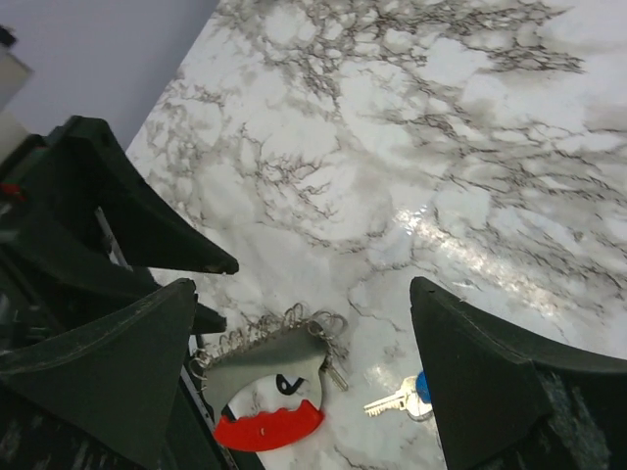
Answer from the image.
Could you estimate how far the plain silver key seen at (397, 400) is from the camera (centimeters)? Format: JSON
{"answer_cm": 26.3}
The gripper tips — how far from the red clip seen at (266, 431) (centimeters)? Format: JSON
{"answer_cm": 21.5}
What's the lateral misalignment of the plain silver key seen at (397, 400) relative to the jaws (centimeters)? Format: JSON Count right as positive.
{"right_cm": 6.2}
